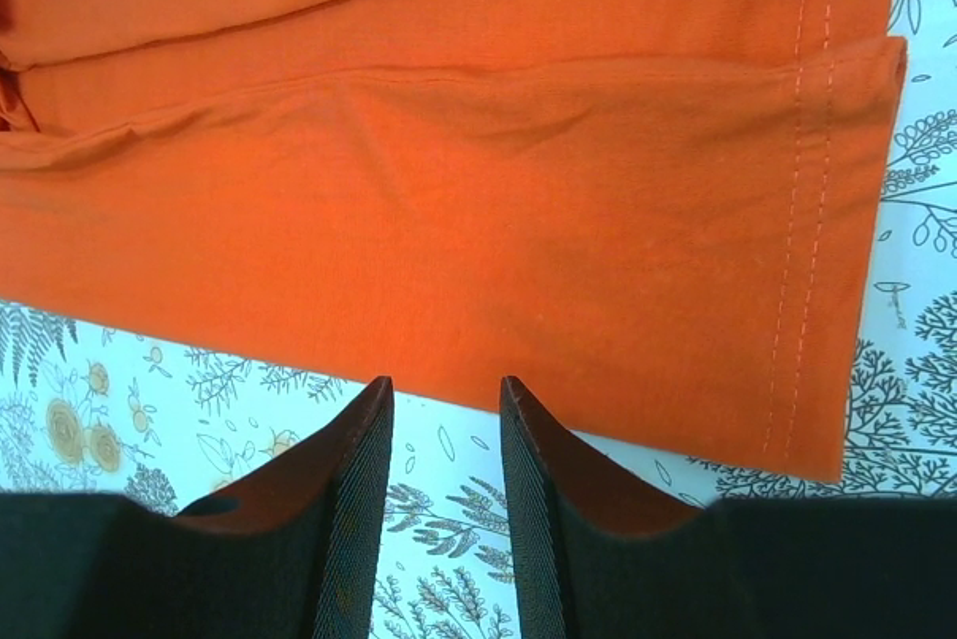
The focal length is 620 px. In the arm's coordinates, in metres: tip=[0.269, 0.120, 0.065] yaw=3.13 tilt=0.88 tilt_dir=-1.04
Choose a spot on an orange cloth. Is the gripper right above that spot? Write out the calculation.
Orange cloth: pixel (441, 156)
Going straight down, the gripper lands at: (535, 350)
Gap right in the picture ≈ -0.032 m
Gap up in the picture ≈ 0.060 m
Picture right, in the arm's axes = (cos(yaw), sin(yaw)) = (cos(3.13), sin(3.13)) = (-1.000, 0.012)
Picture up, in the arm's axes = (-sin(yaw), cos(yaw)) = (-0.012, -1.000)
Move = gap right × picture right + gap up × picture up = -0.032 × (-1.000, 0.012) + 0.060 × (-0.012, -1.000) = (0.031, -0.060) m
New position = tip + move = (0.269, 0.120) + (0.031, -0.060) = (0.300, 0.060) m
Distance to move = √(0.031² + (-0.060)²) = 0.068 m
Lined up (within 0.02 m)? 0.068 ≥ 0.02, so no
